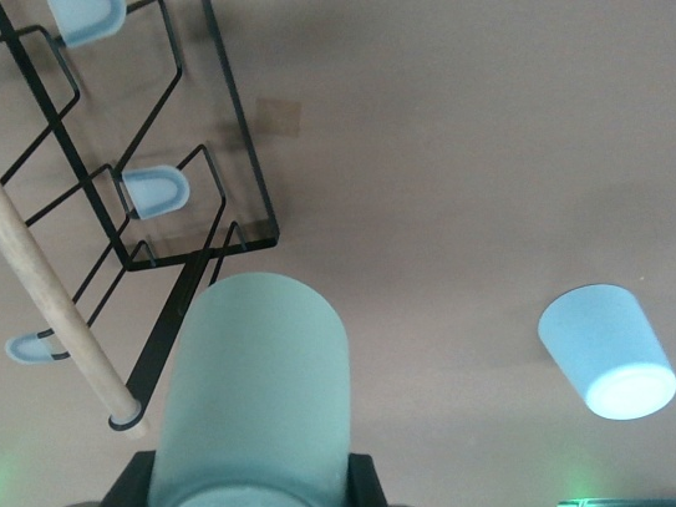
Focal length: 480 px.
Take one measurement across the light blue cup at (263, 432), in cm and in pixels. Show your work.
Physical size ~ 5.7 cm
Opposite edges: (163, 429), (349, 435)
Size in the image = sqrt((349 - 163)**2 + (435 - 429)**2) = 186 px
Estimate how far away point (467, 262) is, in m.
0.376
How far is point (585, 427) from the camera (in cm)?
47.9
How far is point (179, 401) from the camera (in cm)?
14.8
